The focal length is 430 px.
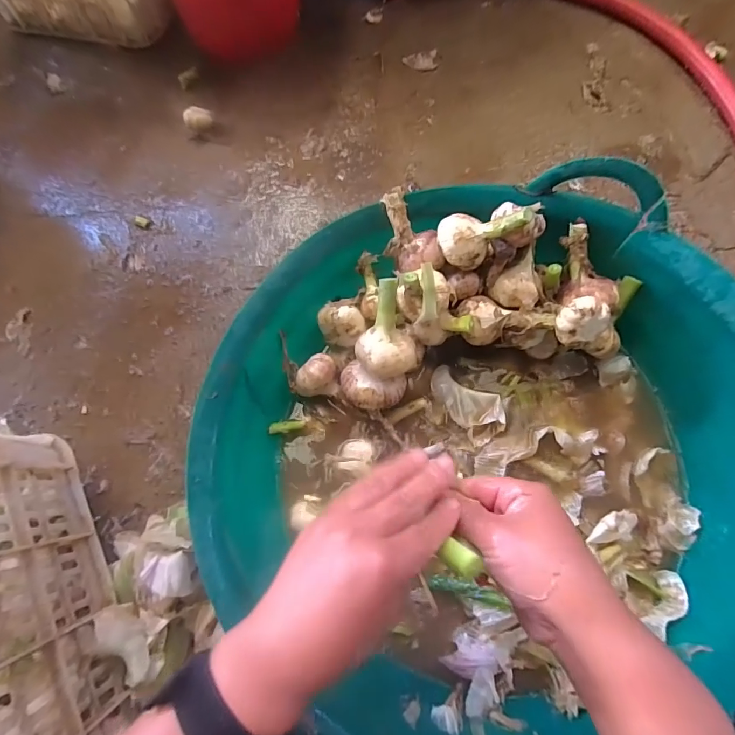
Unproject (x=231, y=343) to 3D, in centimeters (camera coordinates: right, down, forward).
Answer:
(-13.4, -2.4, 41.9)

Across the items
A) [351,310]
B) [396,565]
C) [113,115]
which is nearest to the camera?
[396,565]

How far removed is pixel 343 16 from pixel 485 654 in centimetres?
106.1

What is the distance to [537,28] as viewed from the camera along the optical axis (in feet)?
2.585

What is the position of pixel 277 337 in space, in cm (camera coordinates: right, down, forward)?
(-9.8, -3.2, 46.1)

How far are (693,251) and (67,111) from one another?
101.3 centimetres

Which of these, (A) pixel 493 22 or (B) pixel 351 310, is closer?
(B) pixel 351 310

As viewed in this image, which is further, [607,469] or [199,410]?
[607,469]

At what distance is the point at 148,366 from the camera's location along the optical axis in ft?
1.970

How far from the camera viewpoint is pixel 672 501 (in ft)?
1.501

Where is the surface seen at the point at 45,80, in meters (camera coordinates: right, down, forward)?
(-0.612, -0.547, 0.805)

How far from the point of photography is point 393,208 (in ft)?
1.467

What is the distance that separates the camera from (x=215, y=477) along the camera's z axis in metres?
0.396

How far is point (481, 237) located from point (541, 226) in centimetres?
6.3

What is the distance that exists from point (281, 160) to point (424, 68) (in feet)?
1.053

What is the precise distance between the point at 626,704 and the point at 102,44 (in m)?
1.197

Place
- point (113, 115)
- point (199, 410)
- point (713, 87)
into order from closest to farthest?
point (199, 410), point (713, 87), point (113, 115)

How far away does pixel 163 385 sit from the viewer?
589 millimetres

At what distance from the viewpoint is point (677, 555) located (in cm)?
44.5

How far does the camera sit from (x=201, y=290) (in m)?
0.634

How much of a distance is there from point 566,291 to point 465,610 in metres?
0.346

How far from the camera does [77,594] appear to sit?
0.437 metres

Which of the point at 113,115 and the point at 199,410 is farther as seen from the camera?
the point at 113,115
